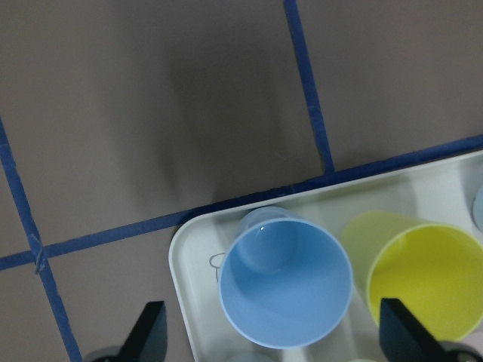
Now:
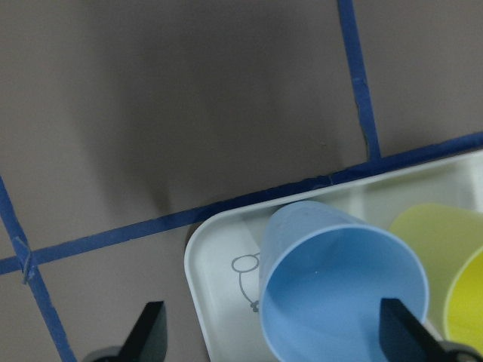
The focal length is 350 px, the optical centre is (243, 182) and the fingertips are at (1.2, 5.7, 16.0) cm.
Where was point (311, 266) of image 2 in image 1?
[275, 264]
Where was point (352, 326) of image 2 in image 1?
[301, 310]
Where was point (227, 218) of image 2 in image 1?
[205, 220]
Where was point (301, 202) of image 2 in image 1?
[266, 207]
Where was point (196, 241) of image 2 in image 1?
[179, 240]
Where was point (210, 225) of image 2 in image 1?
[191, 227]
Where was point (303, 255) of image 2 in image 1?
[268, 254]
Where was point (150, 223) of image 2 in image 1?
[142, 224]
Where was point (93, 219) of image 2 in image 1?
[97, 220]
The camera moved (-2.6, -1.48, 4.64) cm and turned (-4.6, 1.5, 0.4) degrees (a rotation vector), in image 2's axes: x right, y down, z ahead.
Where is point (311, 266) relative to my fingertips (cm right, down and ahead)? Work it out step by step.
In image 1: (275, 264)
Lens distortion: small
Without the rotation = (275, 264) rotated by (4.6, -1.5, -0.4) degrees = (266, 235)
Shift in x = 266 - 311 = -45 px
Pixels from centre = 266 - 243 = 23 px
Depth = (focal length * move right - pixels from centre * move ahead) / shift = (350 * (-2.6) - 23 * 4.64) / (-45) = (-910 - 106.72) / (-45) = -1016.72 / (-45) = 22.6 cm
Right of the camera = (x - centre x) * depth / focal length = (311 - 243) * 22.6 / 350 = 4.4 cm
Down from the camera = (y - centre y) * depth / focal length = (266 - 182) * 22.6 / 350 = 5.4 cm
Offset = (right, down, depth) - fingertips = (4.4, 5.4, 22.6) - (1.2, 5.7, 16.0) = (3.2, -0.3, 6.6) cm
Between the fingers? no
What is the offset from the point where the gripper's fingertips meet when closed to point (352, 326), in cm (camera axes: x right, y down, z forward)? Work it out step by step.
In image 1: (301, 310)
Lens distortion: small
Without the rotation = (301, 310) rotated by (4.6, -1.5, -0.4) degrees = (291, 278)
Shift in x = 291 - 352 = -61 px
Pixels from centre = 291 - 243 = 48 px
Depth = (focal length * move right - pixels from centre * move ahead) / shift = (350 * (-2.6) - 48 * 4.64) / (-61) = (-910 - 222.72) / (-61) = -1132.72 / (-61) = 18.6 cm
Right of the camera = (x - centre x) * depth / focal length = (352 - 243) * 18.6 / 350 = 5.8 cm
Down from the camera = (y - centre y) * depth / focal length = (326 - 182) * 18.6 / 350 = 7.7 cm
Offset = (right, down, depth) - fingertips = (5.8, 7.7, 18.6) - (1.2, 5.7, 16.0) = (4.6, 2.0, 2.6) cm
Between the fingers? no
